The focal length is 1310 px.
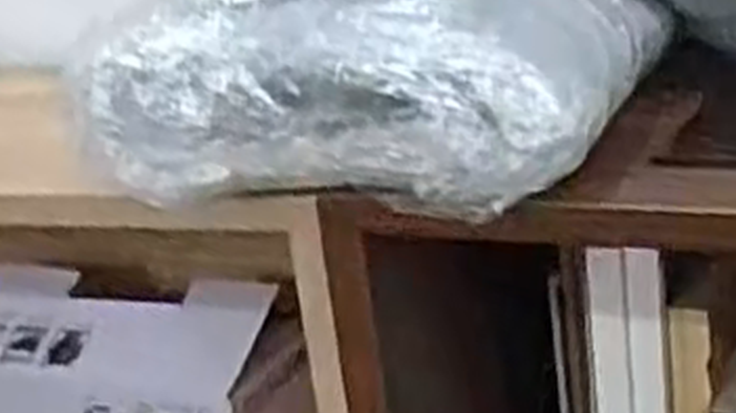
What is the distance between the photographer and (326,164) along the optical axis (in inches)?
21.34

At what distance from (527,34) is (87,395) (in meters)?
0.489

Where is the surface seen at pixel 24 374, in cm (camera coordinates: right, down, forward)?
(-23.8, 11.6, 92.1)

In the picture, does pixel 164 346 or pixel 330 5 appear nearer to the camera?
pixel 330 5

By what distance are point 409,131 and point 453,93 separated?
3.1 centimetres

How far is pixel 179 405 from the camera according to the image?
854mm

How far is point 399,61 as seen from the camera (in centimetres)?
50.2

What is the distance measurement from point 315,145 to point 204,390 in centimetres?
34.9

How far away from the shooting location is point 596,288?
2.185 feet

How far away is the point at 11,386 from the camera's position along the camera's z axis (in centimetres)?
93.2

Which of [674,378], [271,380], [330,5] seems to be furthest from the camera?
[271,380]

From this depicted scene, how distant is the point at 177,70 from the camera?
0.548 metres

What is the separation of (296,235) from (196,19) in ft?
0.342

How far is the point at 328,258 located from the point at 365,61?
0.109 metres

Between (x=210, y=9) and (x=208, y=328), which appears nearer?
(x=210, y=9)

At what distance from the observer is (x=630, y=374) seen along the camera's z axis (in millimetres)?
676

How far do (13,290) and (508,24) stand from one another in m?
0.512

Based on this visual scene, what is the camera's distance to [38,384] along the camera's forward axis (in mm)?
917

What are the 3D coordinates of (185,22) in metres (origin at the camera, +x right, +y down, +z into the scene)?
(-0.075, -0.076, 0.549)

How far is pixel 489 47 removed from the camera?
19.75 inches

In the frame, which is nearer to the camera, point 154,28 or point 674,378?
point 154,28

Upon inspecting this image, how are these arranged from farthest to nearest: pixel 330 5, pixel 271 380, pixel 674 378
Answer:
pixel 271 380, pixel 674 378, pixel 330 5

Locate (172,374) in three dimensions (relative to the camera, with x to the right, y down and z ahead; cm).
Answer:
(-12.8, 11.0, 86.6)
